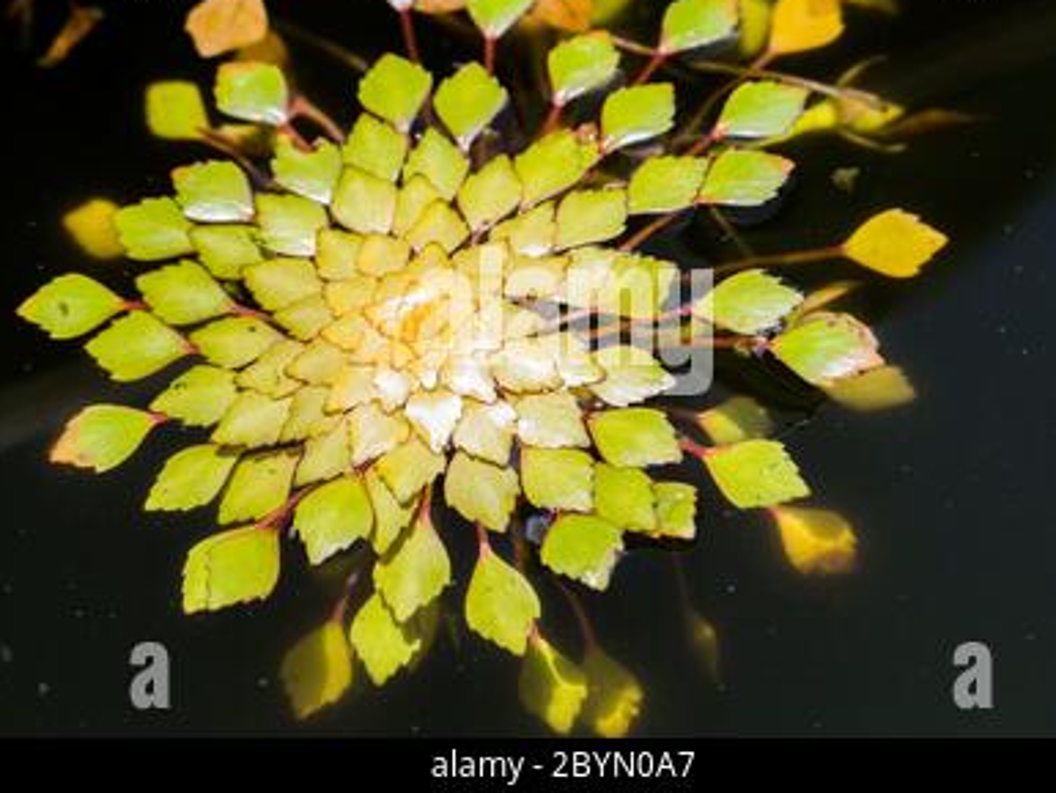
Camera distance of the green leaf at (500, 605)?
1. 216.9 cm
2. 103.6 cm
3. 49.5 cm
3. 49.5 cm
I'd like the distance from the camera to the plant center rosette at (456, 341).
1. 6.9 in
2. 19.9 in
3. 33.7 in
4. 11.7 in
2. 19.9 in
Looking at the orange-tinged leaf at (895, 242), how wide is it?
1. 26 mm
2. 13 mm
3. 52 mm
2. 13 mm
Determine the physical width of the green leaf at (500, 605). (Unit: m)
0.013 m
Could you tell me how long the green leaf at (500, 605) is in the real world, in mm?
20 mm
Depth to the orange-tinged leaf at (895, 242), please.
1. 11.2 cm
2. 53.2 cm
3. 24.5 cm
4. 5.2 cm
2. 53.2 cm
